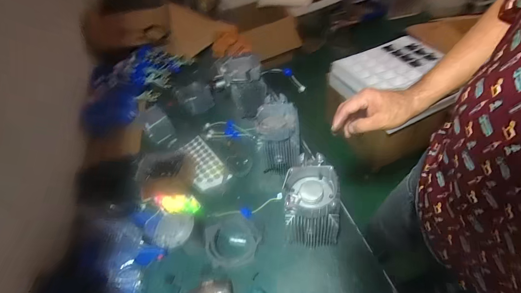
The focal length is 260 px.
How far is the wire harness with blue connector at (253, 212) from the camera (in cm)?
73.0
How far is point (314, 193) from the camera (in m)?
0.568
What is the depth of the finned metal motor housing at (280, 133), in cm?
79.7
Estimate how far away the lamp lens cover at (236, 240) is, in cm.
66.8
